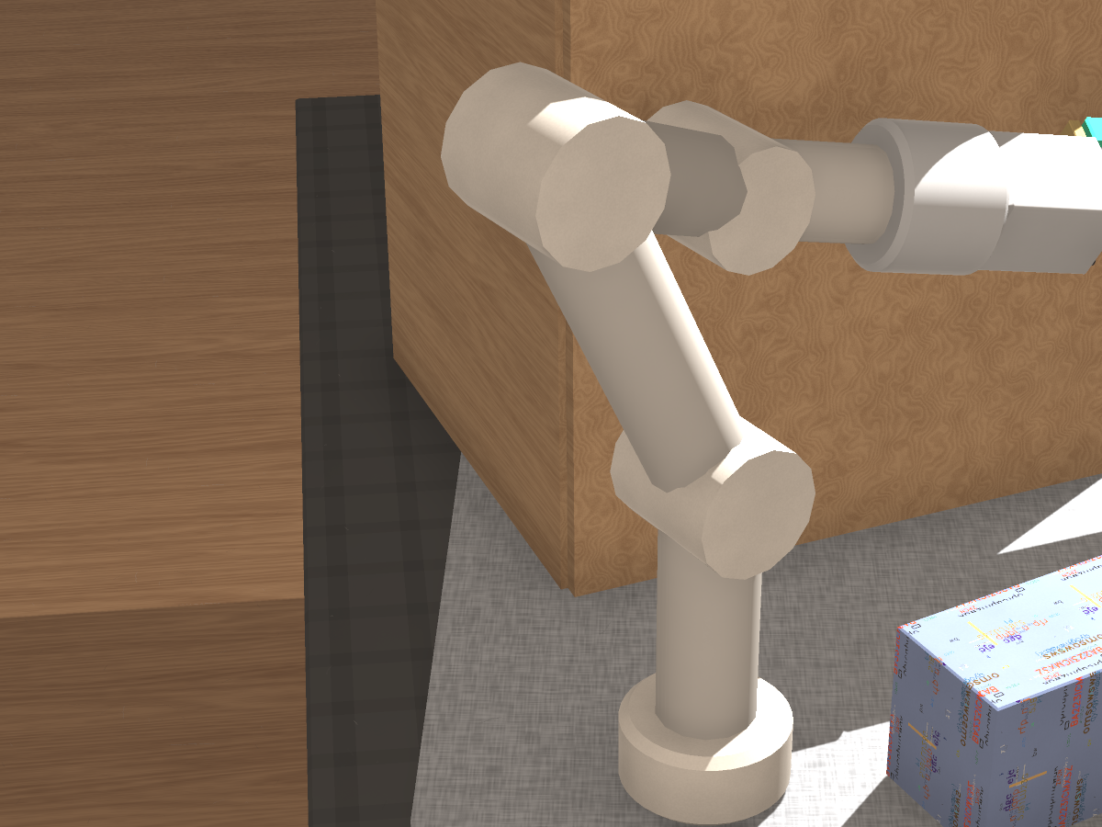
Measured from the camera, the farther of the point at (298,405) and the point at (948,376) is the point at (298,405).
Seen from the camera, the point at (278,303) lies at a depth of 9.8 feet.
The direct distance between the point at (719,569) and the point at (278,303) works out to 7.1 feet.
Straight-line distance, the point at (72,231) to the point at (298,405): 2.0 feet.
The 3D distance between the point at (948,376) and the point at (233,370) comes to 6.0 feet.
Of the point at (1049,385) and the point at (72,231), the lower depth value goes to the point at (1049,385).
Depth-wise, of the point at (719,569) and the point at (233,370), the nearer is the point at (719,569).
